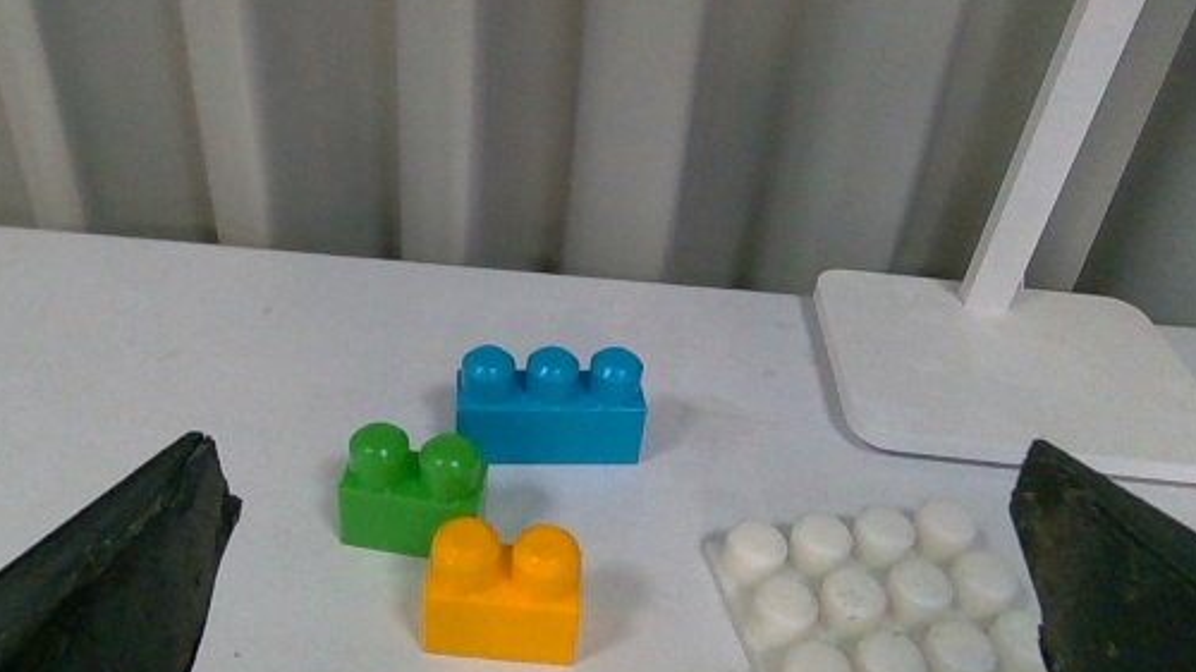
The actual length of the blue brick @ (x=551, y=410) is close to 9.6 cm.
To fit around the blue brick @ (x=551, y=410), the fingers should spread 6.2 cm.
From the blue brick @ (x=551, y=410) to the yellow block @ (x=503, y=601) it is 12.0 cm.
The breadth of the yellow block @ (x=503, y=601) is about 6.4 cm.
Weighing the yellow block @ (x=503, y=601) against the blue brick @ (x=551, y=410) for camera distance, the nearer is the yellow block.
